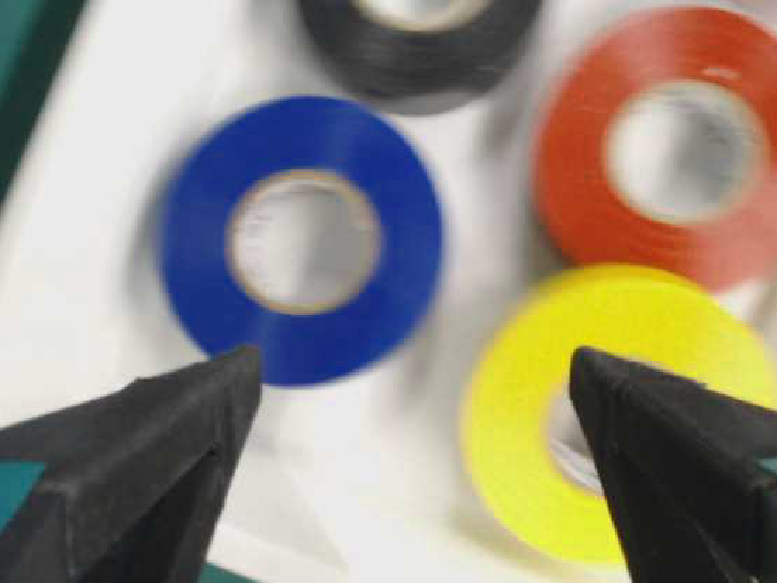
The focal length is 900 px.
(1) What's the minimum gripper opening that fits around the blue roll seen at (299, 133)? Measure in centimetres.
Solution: approx. 7.1 cm
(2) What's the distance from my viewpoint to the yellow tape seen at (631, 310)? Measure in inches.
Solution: approx. 8.2 in
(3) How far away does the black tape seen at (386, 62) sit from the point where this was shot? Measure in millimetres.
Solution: approx. 216 mm
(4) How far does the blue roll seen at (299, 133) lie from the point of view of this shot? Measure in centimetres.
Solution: approx. 22.3 cm
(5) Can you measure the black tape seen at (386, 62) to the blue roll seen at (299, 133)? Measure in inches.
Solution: approx. 1.1 in
